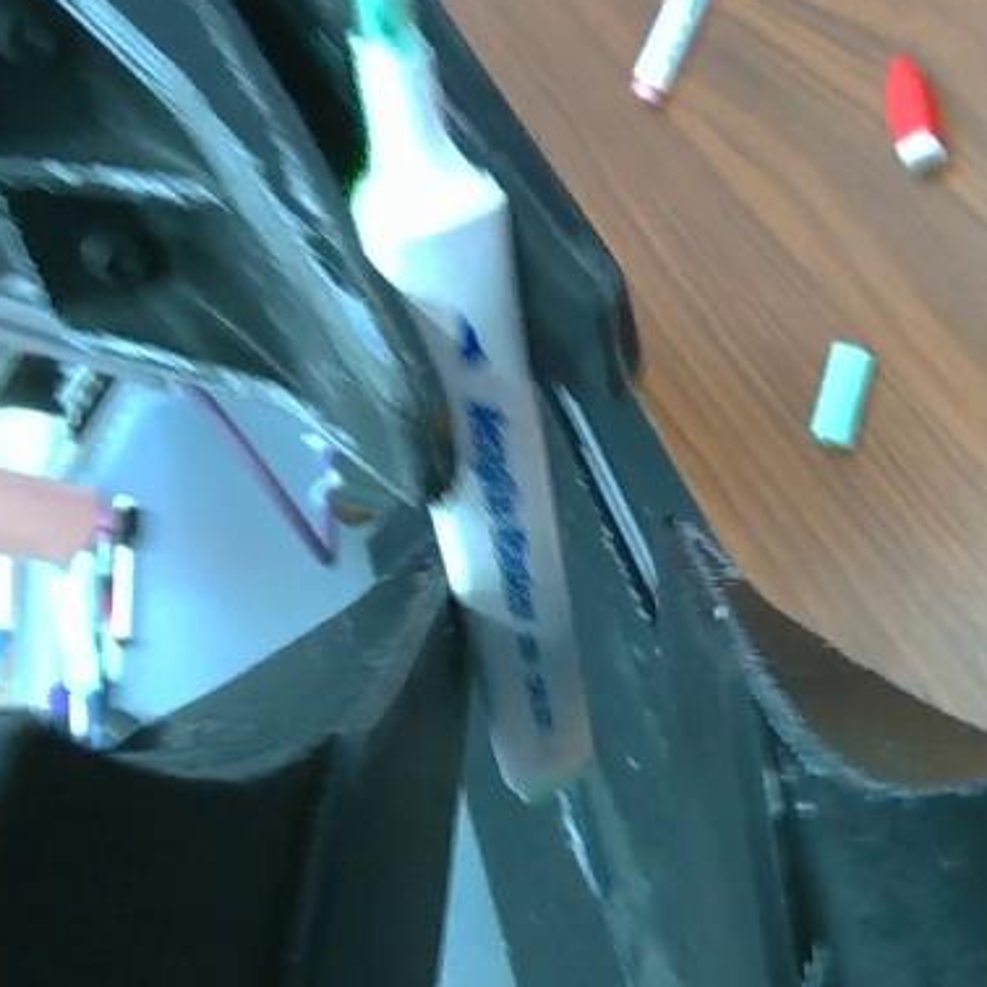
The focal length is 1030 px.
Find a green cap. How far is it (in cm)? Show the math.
Location: (839, 398)
Edges: (828, 447), (854, 346)
Size in the image = sqrt((854 - 828)^2 + (447 - 346)^2) = 104 px
Real size ≈ 3.3 cm
Depth = focal length * real size / size in the image = 1030 * 3.3 / 104 = 32.7 cm
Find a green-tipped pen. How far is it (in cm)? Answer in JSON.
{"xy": [473, 327], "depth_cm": 9.1}
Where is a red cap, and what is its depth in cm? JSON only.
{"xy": [909, 110], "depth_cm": 32.9}
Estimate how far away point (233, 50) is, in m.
0.10
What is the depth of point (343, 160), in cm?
11.7
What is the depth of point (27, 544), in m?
0.75
